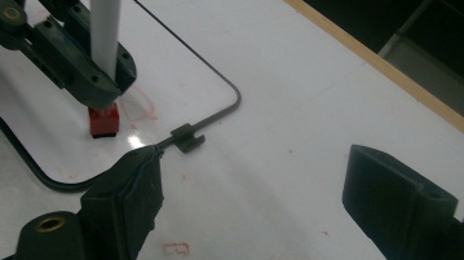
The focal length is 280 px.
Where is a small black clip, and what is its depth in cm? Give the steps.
Location: (186, 141)
Endpoints: (177, 128), (195, 146)
Span in pixels = sqrt((195 - 177)**2 + (146 - 128)**2) = 25 px
True span ~ 1.8 cm
Depth = focal length * true span / span in pixels = 280 * 1.8 / 25 = 20.2 cm
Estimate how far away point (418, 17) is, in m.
1.32
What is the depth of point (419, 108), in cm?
34.4
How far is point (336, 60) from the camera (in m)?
0.35
